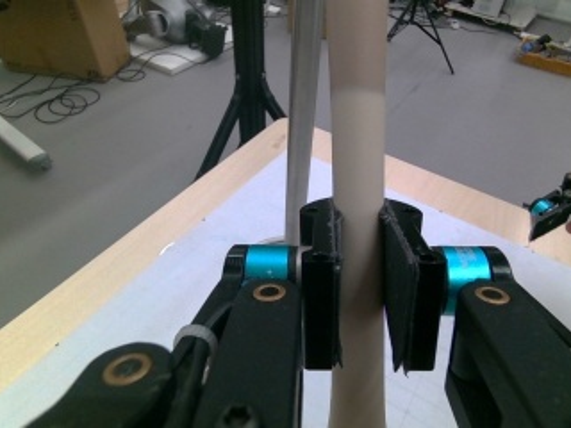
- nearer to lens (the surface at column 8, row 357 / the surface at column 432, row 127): The surface at column 8, row 357
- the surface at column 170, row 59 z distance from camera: 2155 millimeters
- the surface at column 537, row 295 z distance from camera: 432 millimeters
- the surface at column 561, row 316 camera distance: 412 millimeters
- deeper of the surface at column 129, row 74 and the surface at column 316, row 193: The surface at column 129, row 74
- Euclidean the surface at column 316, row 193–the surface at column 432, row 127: 1586 millimeters
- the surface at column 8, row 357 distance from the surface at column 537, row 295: 557 millimeters
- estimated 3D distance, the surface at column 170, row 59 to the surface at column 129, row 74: 227 millimeters
